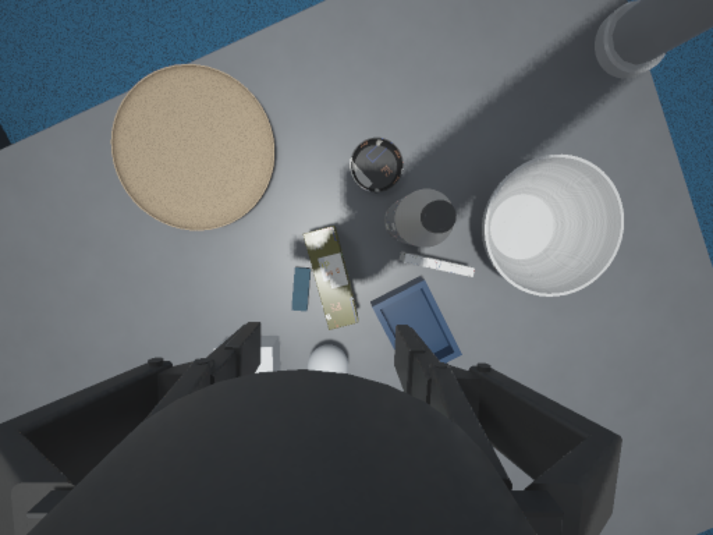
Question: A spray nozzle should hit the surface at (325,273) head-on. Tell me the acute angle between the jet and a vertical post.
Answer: 0°

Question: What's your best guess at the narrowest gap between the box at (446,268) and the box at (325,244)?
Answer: 3in

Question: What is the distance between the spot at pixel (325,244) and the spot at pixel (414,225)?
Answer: 5in

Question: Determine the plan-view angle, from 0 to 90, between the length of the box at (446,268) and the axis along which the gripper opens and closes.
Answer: 10°

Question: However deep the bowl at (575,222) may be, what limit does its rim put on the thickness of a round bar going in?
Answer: 6in

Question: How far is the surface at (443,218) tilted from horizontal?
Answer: 0°

